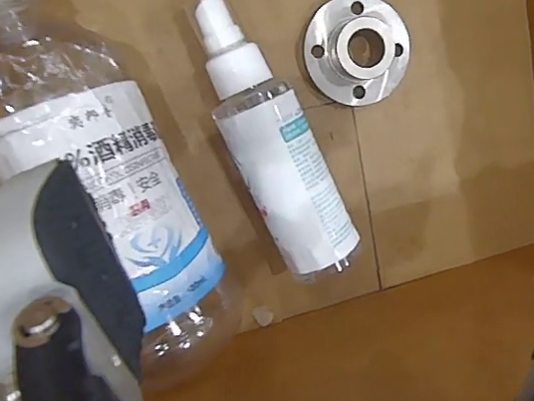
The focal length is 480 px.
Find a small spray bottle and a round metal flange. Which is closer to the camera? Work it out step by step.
Small spray bottle: pixel (280, 167), depth ~ 21.4 cm
Round metal flange: pixel (358, 48), depth ~ 25.2 cm
Depths: 21.4 < 25.2
Answer: small spray bottle
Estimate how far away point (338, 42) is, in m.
0.229
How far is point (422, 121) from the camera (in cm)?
27.2
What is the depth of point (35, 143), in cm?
16.3
